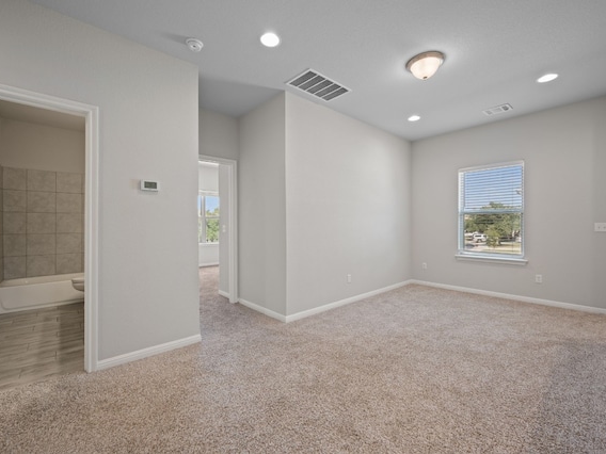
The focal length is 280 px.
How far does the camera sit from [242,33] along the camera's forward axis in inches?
94.7

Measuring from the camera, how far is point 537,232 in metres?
4.27

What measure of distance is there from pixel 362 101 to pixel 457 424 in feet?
11.7

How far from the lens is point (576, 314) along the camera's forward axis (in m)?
3.70

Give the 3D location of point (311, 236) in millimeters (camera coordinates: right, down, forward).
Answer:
(103, 119, 3769)

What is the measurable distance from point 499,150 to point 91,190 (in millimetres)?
5453

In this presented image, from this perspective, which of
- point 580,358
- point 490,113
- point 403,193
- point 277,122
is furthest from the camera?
point 403,193

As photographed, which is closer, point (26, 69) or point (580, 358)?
point (26, 69)

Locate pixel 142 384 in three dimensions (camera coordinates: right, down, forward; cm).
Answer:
(-121, 118, 211)

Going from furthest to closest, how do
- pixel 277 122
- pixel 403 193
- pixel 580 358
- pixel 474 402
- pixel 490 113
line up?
pixel 403 193 > pixel 490 113 > pixel 277 122 > pixel 580 358 > pixel 474 402

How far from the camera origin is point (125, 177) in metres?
2.44

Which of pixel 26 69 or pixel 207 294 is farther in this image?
pixel 207 294

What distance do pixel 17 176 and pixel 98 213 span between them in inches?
130

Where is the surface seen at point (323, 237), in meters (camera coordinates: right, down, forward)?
(0.29, 0.14, 3.95)

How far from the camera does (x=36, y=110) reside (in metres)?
3.78

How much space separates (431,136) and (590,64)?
2.51 meters

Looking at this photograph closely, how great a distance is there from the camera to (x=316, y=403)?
1.89 m

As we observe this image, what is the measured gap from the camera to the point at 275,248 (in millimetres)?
3617

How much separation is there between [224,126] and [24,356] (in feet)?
11.1

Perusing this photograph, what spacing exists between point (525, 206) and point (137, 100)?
528 cm

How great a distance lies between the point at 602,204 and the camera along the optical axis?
3.74 m

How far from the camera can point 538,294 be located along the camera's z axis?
424 cm

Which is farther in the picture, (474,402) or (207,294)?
(207,294)
